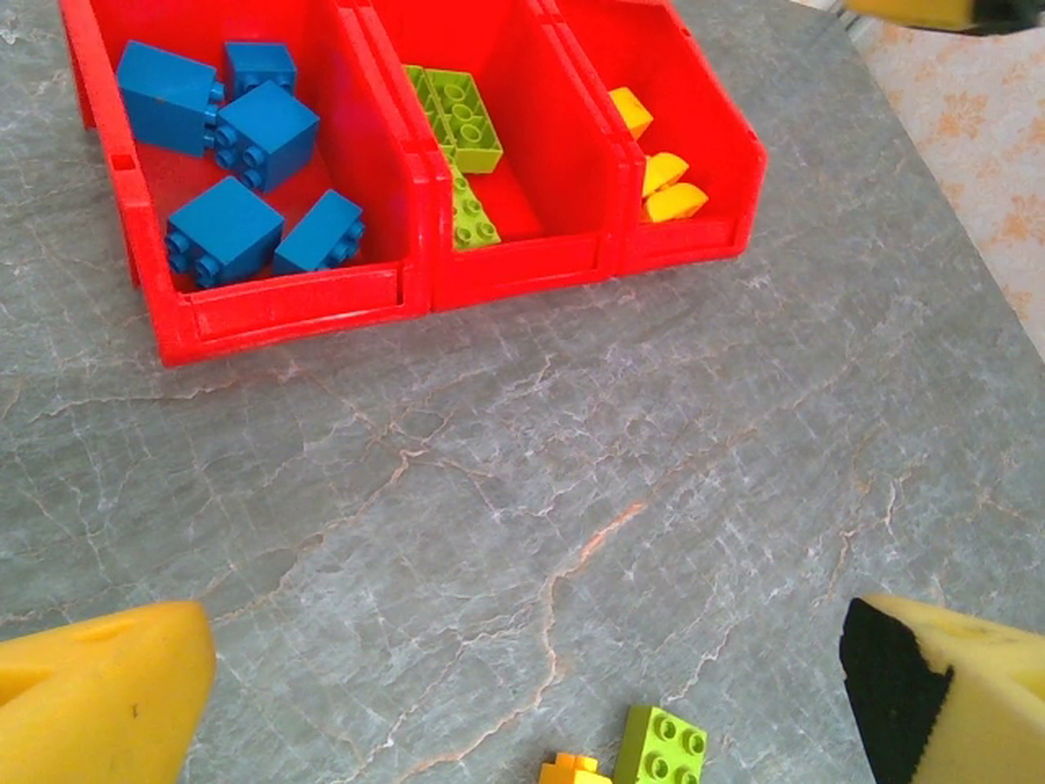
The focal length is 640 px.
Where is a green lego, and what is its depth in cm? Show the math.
Pixel: (662, 747)
Edge pixels: (623, 742), (703, 758)
Apparent size = sqrt((703 - 623)^2 + (758 - 742)^2) = 82 px
Actual size: about 3.6 cm
Depth = focal length * actual size / apparent size = 640 * 3.6 / 82 = 28.1 cm
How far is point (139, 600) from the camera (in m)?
0.241
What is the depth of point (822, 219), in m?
0.559
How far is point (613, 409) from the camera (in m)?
0.374
